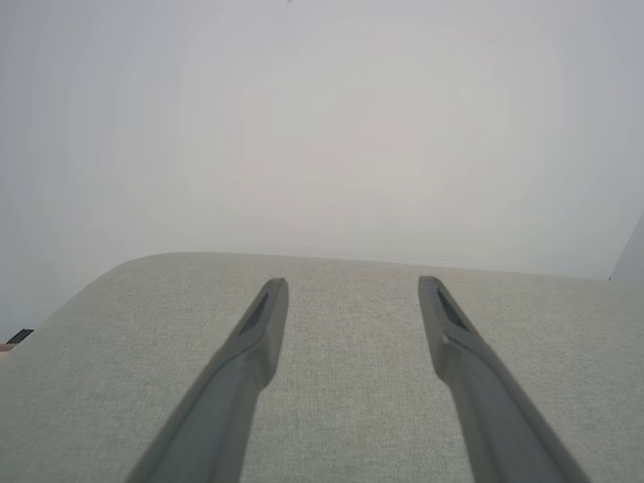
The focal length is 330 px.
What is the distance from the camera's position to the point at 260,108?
1.829ft

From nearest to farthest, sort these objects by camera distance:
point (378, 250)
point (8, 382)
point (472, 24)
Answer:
point (8, 382) → point (472, 24) → point (378, 250)

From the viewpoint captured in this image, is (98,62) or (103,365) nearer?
(103,365)

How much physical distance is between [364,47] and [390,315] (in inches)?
16.50

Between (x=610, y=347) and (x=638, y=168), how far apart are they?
49.7 cm

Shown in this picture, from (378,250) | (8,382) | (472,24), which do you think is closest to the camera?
(8,382)

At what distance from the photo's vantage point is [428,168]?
595 mm

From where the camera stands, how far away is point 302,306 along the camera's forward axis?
0.348m

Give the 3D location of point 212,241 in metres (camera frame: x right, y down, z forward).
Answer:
(-0.213, -0.001, 0.674)

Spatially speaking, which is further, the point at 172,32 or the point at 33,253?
the point at 33,253

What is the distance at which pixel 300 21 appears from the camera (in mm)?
488

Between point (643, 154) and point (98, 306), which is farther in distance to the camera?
point (643, 154)

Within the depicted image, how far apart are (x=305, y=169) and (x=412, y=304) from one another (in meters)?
0.351

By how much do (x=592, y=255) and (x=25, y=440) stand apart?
880 millimetres

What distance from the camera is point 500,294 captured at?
13.93 inches

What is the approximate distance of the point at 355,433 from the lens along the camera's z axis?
0.229 meters

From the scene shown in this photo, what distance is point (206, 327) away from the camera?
324mm

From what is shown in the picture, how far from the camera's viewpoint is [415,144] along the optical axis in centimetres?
57.6

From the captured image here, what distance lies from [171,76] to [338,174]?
31.3 cm

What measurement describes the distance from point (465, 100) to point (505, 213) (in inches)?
9.55

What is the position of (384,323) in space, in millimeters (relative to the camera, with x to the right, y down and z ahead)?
(62, 81, 322)

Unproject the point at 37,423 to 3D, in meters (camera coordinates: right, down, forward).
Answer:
(-0.196, 0.126, 0.239)

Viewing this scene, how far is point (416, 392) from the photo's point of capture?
0.254 m
